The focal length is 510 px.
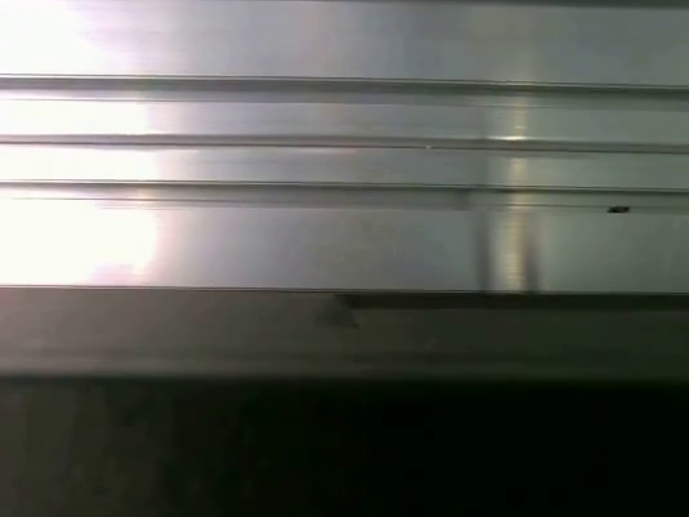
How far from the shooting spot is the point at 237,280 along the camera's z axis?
0.699 ft

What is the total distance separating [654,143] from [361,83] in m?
0.119

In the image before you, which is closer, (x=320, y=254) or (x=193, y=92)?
(x=193, y=92)

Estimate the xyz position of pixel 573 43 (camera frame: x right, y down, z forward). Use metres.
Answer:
(0.088, -0.083, 0.198)

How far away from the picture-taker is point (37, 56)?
0.632 feet

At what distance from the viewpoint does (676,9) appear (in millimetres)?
198

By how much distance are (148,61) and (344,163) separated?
0.084m

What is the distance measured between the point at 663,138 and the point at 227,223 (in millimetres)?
178

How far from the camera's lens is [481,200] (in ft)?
0.694

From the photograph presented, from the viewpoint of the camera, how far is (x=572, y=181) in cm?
20.9

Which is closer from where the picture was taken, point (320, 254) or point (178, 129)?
point (178, 129)

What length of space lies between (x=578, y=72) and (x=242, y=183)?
0.137 metres

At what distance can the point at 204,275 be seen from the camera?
8.33 inches

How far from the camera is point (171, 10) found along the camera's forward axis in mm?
194

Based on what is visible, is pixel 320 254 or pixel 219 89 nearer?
pixel 219 89

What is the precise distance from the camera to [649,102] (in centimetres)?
20.0

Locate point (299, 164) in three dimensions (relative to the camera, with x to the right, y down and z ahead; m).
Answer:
(-0.018, -0.037, 0.201)

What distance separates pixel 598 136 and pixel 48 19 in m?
0.217

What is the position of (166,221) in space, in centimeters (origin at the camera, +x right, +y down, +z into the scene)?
(-7.3, -1.5, 20.9)

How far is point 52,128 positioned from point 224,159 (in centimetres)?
6.8

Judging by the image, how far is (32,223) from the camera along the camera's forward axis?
0.205m
